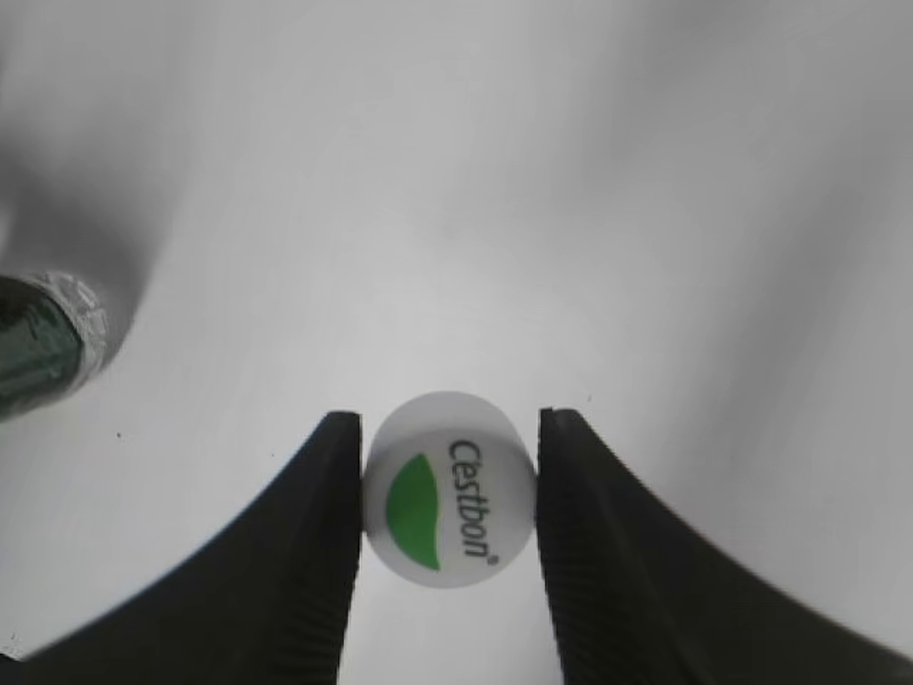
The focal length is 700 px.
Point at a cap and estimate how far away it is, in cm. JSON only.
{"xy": [450, 500], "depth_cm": 11.6}
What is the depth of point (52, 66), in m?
0.29
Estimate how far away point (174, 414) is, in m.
0.31
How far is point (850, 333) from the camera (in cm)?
25.8
